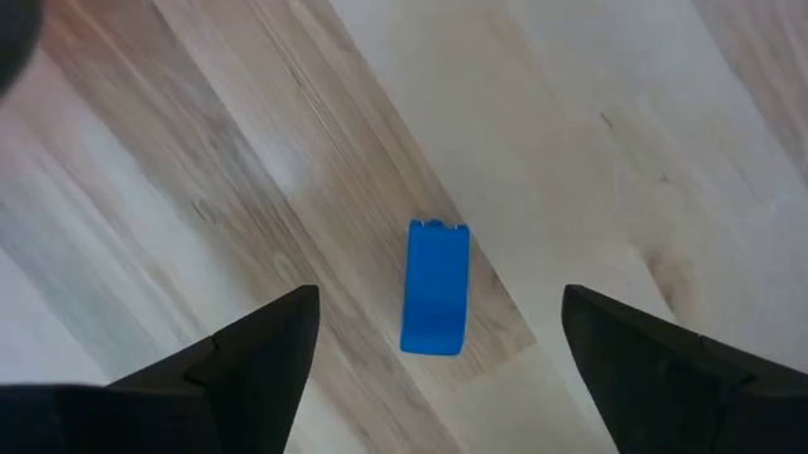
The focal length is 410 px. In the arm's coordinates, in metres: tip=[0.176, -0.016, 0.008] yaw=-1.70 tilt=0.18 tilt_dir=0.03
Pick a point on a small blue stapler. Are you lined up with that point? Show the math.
Small blue stapler: at (438, 289)
Going straight down, the gripper lands at: (443, 297)
Gap right in the picture ≈ -0.001 m
Gap up in the picture ≈ 0.002 m
Picture right, in the arm's axes = (cos(yaw), sin(yaw)) = (cos(-1.70), sin(-1.70)) = (-0.129, -0.992)
Picture up, in the arm's axes = (-sin(yaw), cos(yaw)) = (0.992, -0.129)
Move = gap right × picture right + gap up × picture up = -0.001 × (-0.129, -0.992) + 0.002 × (0.992, -0.129) = (0.002, 0.001) m
New position = tip + move = (0.176, -0.016) + (0.002, 0.001) = (0.178, -0.015) m
Distance to move = √(0.002² + 0.001²) = 0.002 m
Lined up (within 0.02 m)? 0.002 < 0.02, so yes
